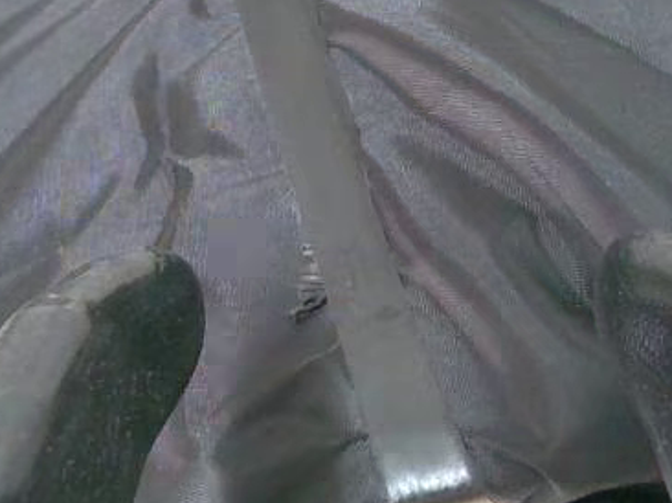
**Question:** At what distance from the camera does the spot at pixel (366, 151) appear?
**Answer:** roughly 13.1 centimeters

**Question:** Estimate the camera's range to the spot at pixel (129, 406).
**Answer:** roughly 8.0 centimeters

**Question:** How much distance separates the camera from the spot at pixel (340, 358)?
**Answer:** roughly 11.6 centimeters

